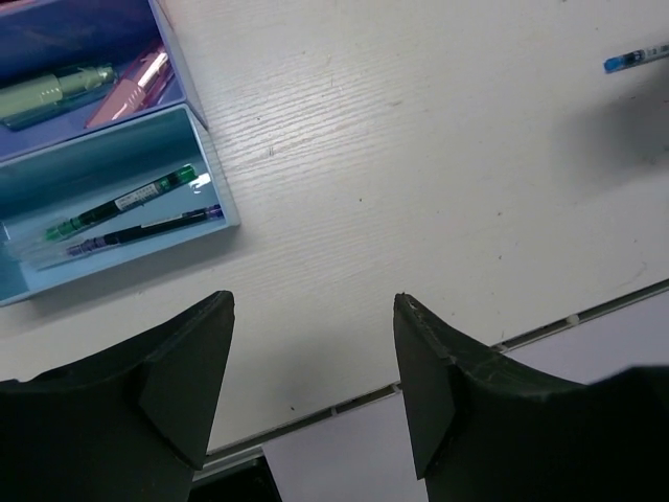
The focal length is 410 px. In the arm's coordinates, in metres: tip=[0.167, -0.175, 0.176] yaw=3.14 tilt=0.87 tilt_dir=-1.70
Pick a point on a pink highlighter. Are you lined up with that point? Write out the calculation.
Pink highlighter: pixel (140, 88)
Where the gripper would land if lowered vertically: (289, 271)
Offset right in the picture ≈ -0.104 m
Offset up in the picture ≈ 0.128 m
Picture right, in the arm's axes = (cos(yaw), sin(yaw)) = (cos(3.14), sin(3.14)) = (-1.000, 0.002)
Picture up, in the arm's axes = (-sin(yaw), cos(yaw)) = (-0.002, -1.000)
Move = offset right * picture right + offset up * picture up = -0.104 * (-1.000, 0.002) + 0.128 * (-0.002, -1.000) = (0.104, -0.128) m
Goal = tip + move = (0.167, -0.175) + (0.104, -0.128) = (0.271, -0.303) m
Distance to move = sqrt(0.104^2 + (-0.128)^2) = 0.165 m
Lined up (within 0.02 m)? 0.165 >= 0.02, so no
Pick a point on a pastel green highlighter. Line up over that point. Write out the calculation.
Pastel green highlighter: pixel (31, 101)
Where the gripper would land if lowered vertically: (289, 271)
Offset right in the picture ≈ -0.175 m
Offset up in the picture ≈ 0.117 m
Picture right, in the arm's axes = (cos(yaw), sin(yaw)) = (cos(3.14), sin(3.14)) = (-1.000, 0.002)
Picture up, in the arm's axes = (-sin(yaw), cos(yaw)) = (-0.002, -1.000)
Move = offset right * picture right + offset up * picture up = -0.175 * (-1.000, 0.002) + 0.117 * (-0.002, -1.000) = (0.175, -0.117) m
Goal = tip + move = (0.167, -0.175) + (0.175, -0.117) = (0.342, -0.292) m
Distance to move = sqrt(0.175^2 + (-0.117)^2) = 0.211 m
Lined up to begin with (within 0.02 m)? 0.211 >= 0.02, so no
